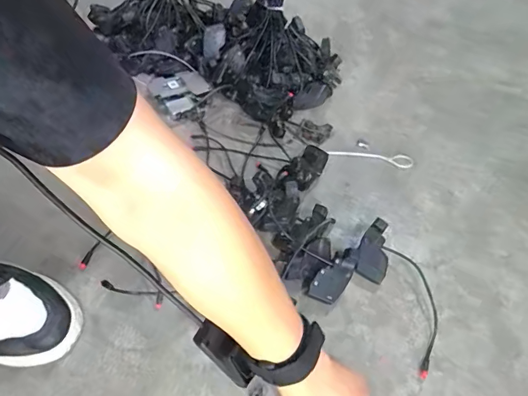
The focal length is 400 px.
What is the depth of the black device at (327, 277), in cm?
50.2
